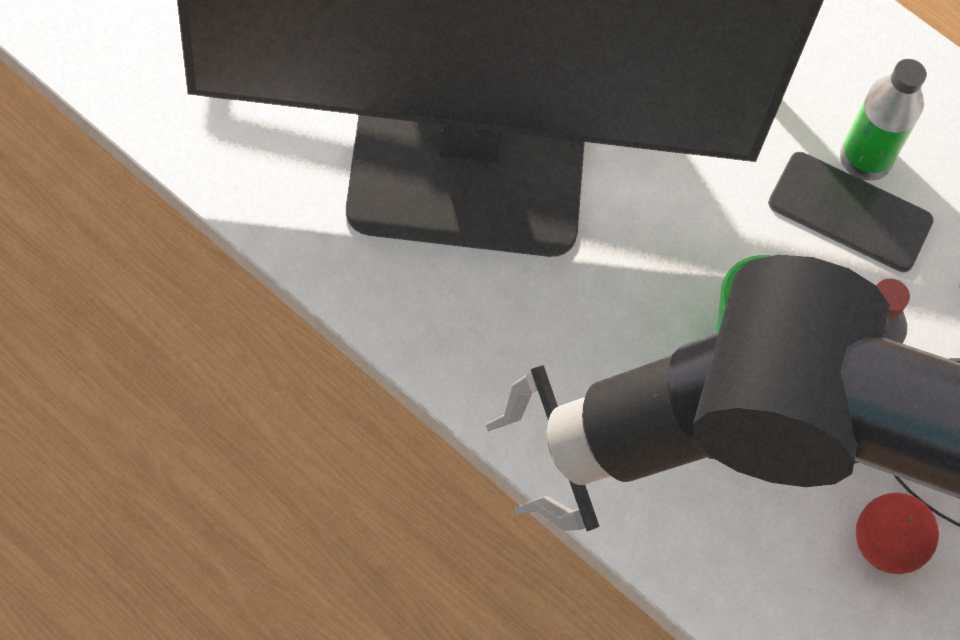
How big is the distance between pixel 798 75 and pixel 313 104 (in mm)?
502

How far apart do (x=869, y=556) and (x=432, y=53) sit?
575mm

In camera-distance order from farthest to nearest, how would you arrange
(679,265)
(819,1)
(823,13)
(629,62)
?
(823,13) → (679,265) → (629,62) → (819,1)

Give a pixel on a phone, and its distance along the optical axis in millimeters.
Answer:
[851, 211], 1772 millimeters

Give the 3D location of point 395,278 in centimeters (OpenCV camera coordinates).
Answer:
(-7.8, -3.9, 171.1)

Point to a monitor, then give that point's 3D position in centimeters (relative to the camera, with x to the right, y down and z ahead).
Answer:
[499, 85], at (1.7, -20.7, 162.5)

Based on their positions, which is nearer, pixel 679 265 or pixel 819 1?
pixel 819 1

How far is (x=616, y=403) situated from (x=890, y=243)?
2.005 ft

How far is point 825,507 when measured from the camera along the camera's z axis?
5.398 ft

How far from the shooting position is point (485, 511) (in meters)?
2.410

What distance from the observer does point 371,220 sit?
5.655 feet

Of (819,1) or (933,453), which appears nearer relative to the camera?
(933,453)

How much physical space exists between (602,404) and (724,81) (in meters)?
0.445

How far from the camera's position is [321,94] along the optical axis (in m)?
1.663

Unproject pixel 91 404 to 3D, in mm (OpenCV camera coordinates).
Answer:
(-512, 111, 2431)

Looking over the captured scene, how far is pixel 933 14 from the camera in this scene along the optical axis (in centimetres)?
281.9

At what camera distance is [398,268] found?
171.5 cm

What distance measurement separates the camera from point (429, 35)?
1.566m

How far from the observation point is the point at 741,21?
1509mm
